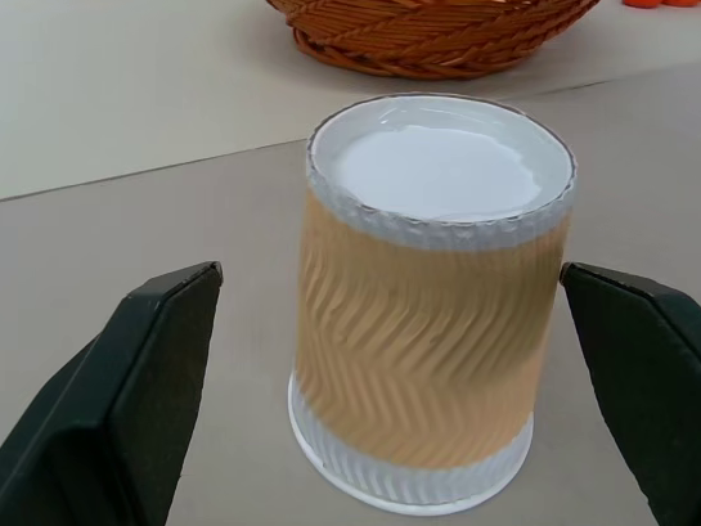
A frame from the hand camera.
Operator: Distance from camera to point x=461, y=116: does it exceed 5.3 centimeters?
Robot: Yes.
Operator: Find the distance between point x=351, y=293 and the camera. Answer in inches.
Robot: 4.1 inches.
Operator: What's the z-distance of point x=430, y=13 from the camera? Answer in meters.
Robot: 0.268 meters.
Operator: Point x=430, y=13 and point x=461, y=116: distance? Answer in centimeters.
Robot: 17.9 centimeters.
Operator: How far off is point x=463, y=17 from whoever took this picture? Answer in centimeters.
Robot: 27.1 centimeters.
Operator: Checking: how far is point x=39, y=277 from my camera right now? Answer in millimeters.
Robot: 191 millimeters.
